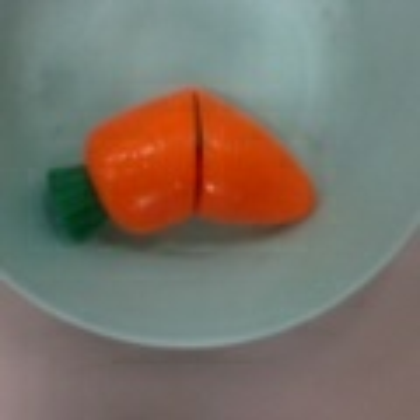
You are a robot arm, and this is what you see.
- To push the orange toy carrot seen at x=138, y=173 off the nearer of the photo's left and right edges, which side of it do I poke, right or left?
- right
- If I flick the orange toy carrot sideways toward whichever left-or-right border of the image is closest, does it go left or right?
- left
